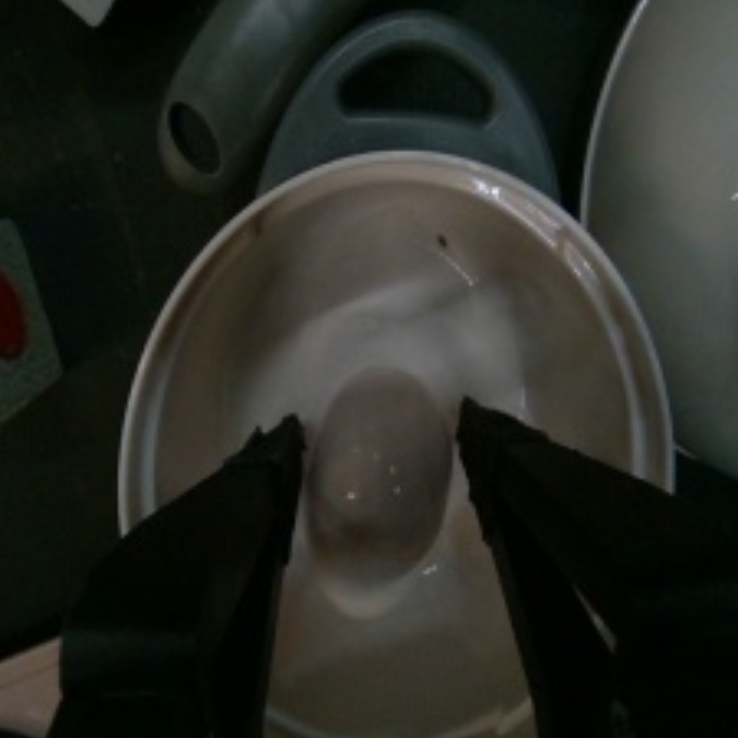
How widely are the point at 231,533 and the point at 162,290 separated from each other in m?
0.090

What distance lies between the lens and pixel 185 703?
6.9cm

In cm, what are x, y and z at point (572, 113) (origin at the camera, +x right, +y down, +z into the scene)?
(5.7, -5.4, 14.5)

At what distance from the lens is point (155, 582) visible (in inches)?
2.92

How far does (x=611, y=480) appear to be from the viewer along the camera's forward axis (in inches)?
3.78

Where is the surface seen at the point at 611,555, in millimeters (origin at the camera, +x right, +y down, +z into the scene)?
(36, 21, 76)

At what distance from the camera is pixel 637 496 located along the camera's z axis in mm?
90

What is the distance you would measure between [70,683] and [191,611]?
0.060 ft

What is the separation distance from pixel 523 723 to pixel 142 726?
9.4 cm

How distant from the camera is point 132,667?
0.069 m

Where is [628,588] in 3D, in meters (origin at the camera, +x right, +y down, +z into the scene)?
(0.036, 0.023, 0.072)

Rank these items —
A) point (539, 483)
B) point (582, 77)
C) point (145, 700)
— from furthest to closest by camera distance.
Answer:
point (582, 77) > point (539, 483) > point (145, 700)

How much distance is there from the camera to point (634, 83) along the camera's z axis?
128 millimetres

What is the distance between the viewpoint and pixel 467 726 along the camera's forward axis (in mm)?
128

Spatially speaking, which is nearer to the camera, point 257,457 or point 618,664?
point 618,664

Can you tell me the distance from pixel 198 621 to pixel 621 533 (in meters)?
0.064

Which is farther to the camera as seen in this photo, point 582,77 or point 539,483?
point 582,77

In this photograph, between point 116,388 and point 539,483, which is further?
point 116,388

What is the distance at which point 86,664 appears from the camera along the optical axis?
2.70 inches

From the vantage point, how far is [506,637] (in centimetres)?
13.5

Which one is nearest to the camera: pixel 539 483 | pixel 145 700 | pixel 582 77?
pixel 145 700

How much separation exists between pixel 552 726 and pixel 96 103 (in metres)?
0.166
